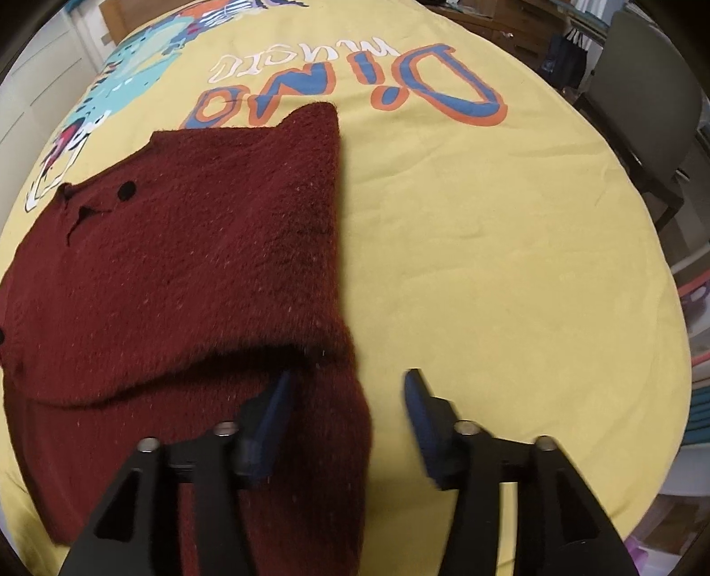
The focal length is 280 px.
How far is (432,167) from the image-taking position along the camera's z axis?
18.5cm

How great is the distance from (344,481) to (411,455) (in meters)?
0.038

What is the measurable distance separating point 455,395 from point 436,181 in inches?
5.53

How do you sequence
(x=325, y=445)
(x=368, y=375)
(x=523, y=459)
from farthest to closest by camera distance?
(x=368, y=375)
(x=325, y=445)
(x=523, y=459)

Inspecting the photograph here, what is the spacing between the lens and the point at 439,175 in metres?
0.182

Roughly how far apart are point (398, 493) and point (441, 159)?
22.3 centimetres

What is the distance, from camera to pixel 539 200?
17.8cm

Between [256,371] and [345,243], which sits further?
[345,243]

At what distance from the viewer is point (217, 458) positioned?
0.060 meters

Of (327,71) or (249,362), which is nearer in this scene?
(249,362)

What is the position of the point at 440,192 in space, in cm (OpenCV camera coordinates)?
(5.9, -6.6, 17.7)

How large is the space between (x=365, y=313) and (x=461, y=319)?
0.055 m

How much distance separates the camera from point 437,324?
0.483 ft

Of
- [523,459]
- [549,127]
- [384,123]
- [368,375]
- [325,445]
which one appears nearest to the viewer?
[523,459]

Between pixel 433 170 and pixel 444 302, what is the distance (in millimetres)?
100

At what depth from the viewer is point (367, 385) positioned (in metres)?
0.137

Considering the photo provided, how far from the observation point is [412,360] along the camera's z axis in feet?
0.463

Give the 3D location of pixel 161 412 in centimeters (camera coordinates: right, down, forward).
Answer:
(-11.6, 7.3, 12.3)

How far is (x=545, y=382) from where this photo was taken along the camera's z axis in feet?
0.437

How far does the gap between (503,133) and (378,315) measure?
0.214 metres

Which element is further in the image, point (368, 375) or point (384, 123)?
point (384, 123)

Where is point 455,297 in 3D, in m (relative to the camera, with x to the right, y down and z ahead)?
(0.057, 0.005, 0.152)

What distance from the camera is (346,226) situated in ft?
0.555
